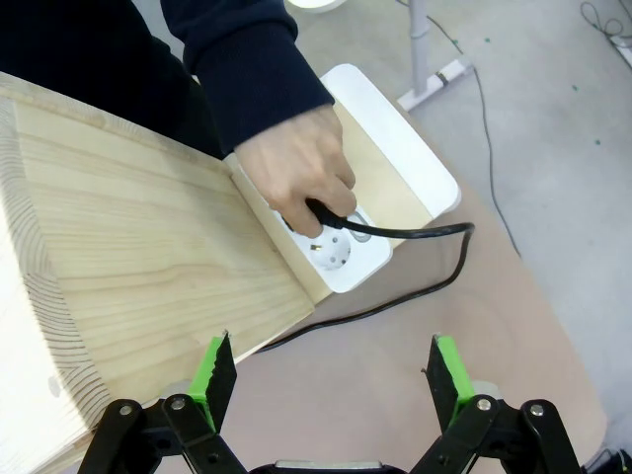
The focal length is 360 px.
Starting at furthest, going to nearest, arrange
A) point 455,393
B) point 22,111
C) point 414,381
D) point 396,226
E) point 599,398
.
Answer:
1. point 599,398
2. point 414,381
3. point 396,226
4. point 22,111
5. point 455,393

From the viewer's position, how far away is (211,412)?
0.324 ft

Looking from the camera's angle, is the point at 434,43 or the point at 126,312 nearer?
the point at 126,312

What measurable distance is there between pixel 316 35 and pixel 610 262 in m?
1.607

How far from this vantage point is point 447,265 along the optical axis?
38.5cm

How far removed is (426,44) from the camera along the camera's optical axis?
0.919m

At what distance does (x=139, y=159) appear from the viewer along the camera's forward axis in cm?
23.8

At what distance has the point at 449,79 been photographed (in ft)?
4.083

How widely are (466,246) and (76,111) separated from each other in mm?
389

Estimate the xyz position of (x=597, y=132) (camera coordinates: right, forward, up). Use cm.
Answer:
(114.6, 107.5, 45.6)

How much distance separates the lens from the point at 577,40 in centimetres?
108.8

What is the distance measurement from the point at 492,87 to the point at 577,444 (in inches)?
51.71

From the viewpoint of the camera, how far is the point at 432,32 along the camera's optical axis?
4.222 ft

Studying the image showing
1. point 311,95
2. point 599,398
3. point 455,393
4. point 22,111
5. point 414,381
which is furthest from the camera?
point 599,398

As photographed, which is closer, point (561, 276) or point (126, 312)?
point (126, 312)

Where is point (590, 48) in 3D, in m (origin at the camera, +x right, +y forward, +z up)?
(1.221, 1.069, 0.874)

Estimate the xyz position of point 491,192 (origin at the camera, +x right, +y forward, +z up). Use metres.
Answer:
(0.653, 1.212, 0.197)

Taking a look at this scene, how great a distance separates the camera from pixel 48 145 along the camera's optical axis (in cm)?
15.3

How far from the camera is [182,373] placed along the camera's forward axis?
15.2 centimetres

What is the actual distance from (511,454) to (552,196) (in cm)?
137.5

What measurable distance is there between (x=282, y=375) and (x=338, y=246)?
0.680ft

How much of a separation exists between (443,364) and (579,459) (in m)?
0.447

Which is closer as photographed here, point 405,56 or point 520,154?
point 520,154
